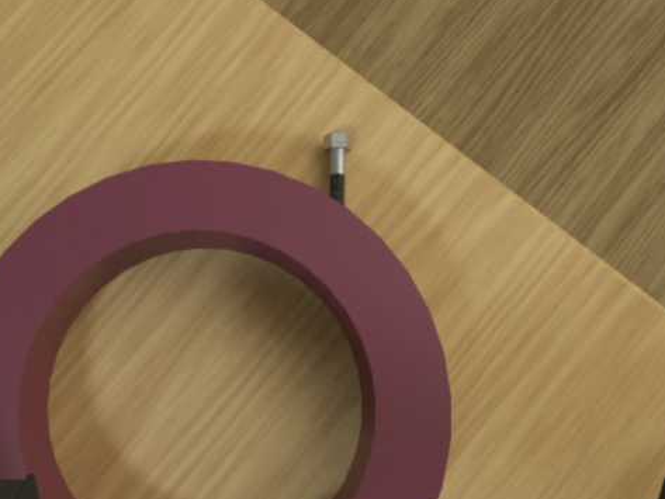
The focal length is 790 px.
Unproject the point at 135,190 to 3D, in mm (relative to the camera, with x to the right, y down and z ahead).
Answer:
(-43, -13, 171)

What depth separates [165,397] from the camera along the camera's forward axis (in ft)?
0.615

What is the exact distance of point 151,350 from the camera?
18.9 centimetres

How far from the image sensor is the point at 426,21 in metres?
0.971

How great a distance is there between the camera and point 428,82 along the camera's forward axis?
37.73 inches

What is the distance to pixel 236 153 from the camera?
0.653ft

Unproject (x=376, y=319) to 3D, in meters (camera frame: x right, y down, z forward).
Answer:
(0.009, 0.015, 0.171)

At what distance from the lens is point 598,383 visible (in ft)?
0.647

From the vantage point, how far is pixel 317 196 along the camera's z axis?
17.4 cm

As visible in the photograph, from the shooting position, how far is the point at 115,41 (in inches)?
7.93
